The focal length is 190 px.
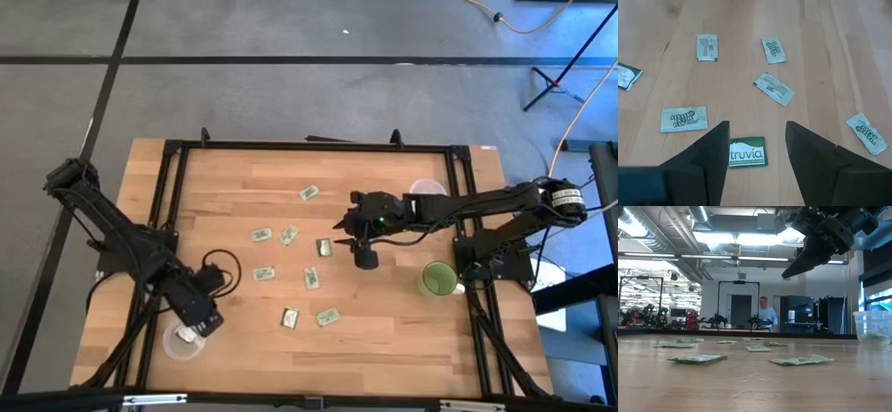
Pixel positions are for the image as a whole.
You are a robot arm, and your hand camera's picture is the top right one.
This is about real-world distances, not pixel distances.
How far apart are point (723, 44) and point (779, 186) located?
0.243 meters

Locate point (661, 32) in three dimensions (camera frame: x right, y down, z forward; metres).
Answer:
(-0.167, -0.126, 0.315)

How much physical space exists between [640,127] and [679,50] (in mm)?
143

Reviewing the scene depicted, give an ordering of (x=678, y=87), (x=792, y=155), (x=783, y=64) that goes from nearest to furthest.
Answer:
(x=792, y=155)
(x=678, y=87)
(x=783, y=64)

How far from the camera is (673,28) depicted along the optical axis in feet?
1.062

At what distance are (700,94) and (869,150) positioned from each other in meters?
0.257

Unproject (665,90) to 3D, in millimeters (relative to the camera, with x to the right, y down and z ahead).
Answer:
(-134, -19, 266)

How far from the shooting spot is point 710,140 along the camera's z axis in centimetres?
7.7

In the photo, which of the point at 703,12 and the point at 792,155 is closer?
the point at 792,155

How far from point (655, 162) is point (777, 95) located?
195 millimetres

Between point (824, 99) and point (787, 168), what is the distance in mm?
131

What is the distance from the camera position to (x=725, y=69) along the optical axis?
0.993 feet

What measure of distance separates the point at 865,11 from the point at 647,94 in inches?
19.37

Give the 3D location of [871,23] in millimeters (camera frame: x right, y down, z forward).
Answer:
(251, -172, 428)

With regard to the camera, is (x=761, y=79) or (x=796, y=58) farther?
(x=796, y=58)

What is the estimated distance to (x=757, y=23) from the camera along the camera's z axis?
0.368m

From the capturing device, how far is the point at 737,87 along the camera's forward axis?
290 millimetres

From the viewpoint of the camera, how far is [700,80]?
284mm

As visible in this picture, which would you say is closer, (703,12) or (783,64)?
(783,64)

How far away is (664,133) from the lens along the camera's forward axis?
23.7 cm

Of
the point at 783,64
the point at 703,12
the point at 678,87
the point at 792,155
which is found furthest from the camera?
the point at 703,12

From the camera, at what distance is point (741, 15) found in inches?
14.60

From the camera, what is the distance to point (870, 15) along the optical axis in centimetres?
44.1
